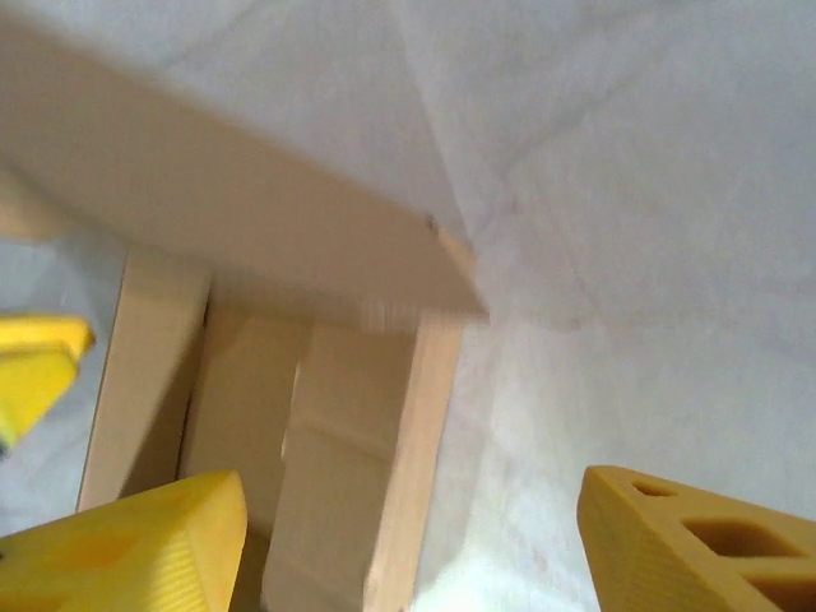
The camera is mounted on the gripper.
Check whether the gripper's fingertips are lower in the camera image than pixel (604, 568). No.
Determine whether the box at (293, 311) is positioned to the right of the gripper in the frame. No.
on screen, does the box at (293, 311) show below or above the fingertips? Above.
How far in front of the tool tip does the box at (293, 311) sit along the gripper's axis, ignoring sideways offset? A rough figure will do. 6 in.
